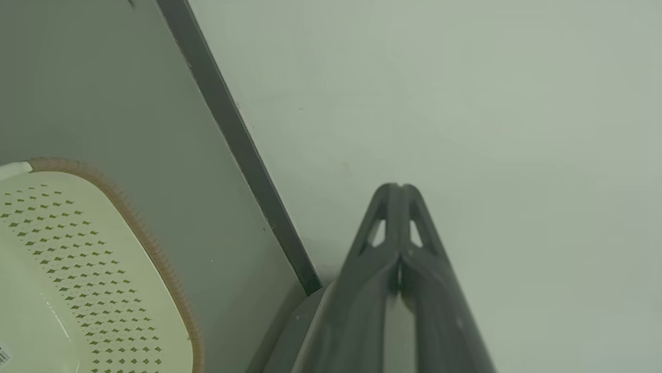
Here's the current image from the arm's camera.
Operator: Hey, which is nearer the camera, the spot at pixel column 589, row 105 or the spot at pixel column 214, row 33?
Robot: The spot at pixel column 589, row 105
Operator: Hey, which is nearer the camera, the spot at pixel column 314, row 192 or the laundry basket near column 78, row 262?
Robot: The laundry basket near column 78, row 262
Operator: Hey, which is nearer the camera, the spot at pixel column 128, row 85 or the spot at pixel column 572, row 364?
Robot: The spot at pixel column 128, row 85
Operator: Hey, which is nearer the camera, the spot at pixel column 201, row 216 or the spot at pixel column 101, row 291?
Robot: The spot at pixel column 101, row 291
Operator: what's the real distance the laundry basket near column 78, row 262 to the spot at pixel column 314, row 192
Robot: 0.399 metres
